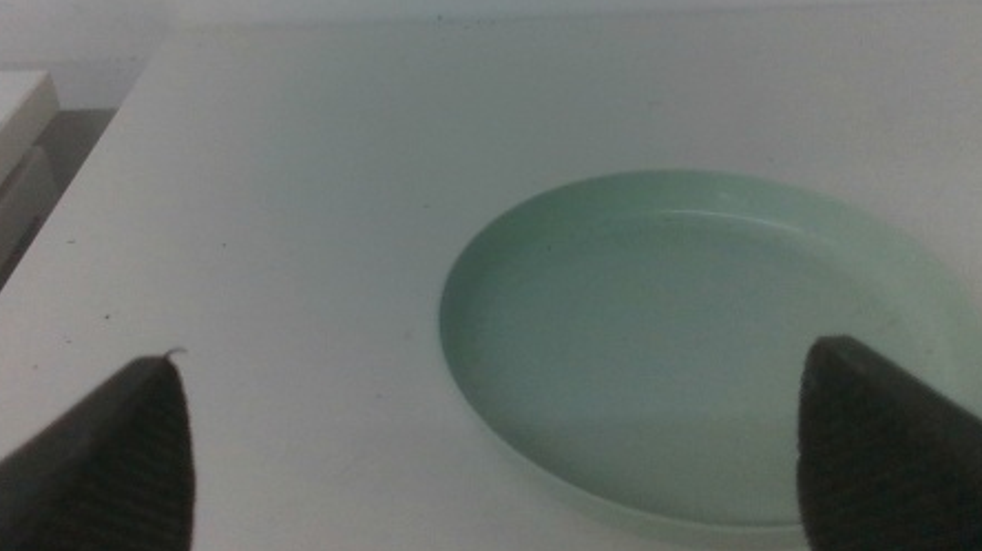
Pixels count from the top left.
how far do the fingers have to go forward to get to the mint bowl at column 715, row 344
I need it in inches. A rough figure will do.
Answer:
9 inches.
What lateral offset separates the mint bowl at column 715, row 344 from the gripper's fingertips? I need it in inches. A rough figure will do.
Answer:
Right 4 inches.
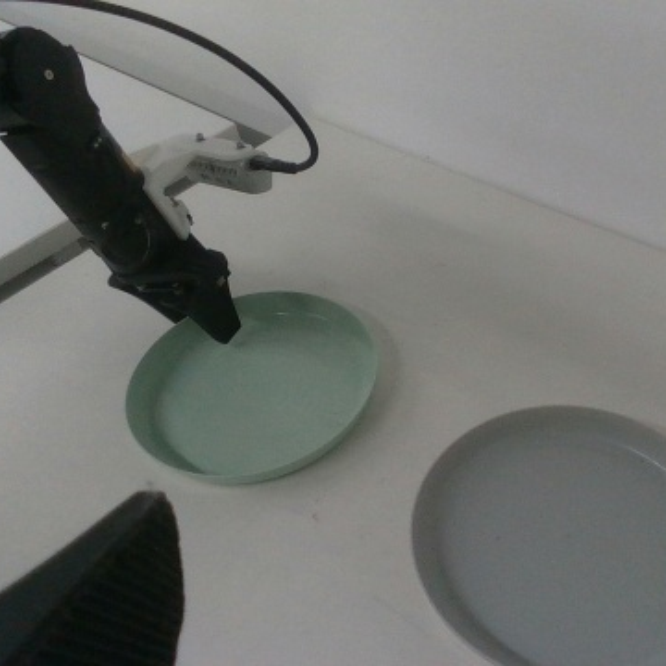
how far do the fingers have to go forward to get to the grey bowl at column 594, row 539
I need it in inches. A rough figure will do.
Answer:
13 inches.
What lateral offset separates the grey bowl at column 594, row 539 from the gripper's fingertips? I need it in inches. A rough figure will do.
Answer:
Right 5 inches.
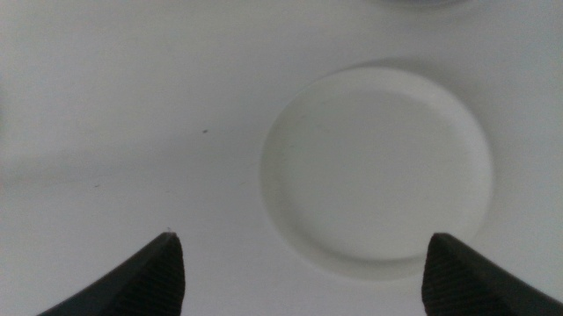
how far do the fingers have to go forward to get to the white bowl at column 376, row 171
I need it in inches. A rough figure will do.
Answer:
8 inches.
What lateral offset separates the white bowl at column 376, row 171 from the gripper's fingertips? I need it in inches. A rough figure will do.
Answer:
Right 3 inches.
